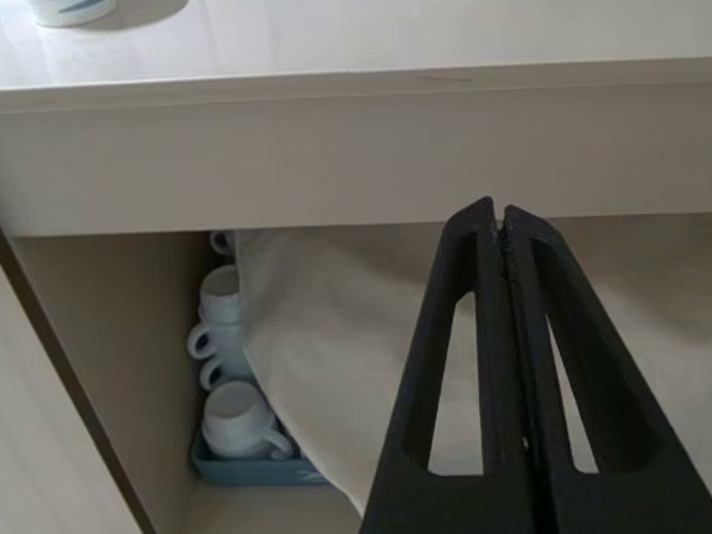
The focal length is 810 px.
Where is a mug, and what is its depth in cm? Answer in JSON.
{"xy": [244, 436], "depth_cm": 80.7}
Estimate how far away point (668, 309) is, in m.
0.710
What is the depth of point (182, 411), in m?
0.812
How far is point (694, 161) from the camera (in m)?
0.473
